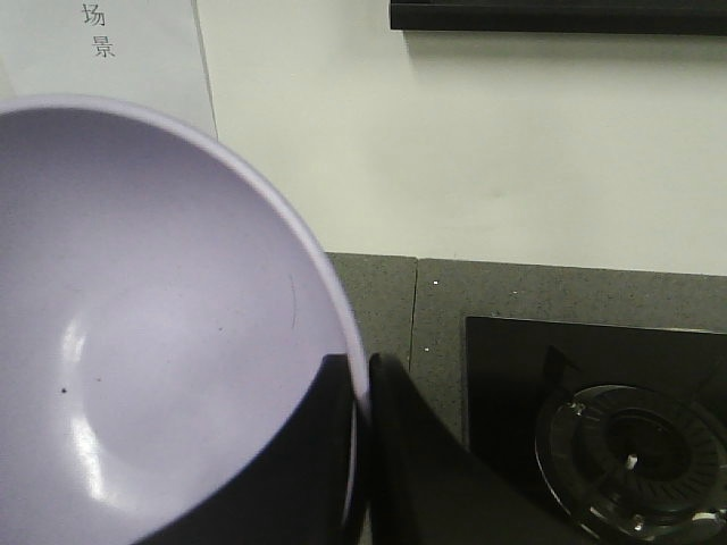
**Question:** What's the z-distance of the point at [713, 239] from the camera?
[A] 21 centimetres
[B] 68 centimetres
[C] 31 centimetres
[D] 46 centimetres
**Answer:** B

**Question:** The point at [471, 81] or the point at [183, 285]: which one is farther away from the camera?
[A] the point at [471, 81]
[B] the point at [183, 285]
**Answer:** A

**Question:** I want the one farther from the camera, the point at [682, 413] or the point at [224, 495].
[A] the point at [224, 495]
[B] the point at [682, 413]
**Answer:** B

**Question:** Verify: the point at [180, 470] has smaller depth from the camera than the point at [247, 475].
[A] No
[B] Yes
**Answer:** A

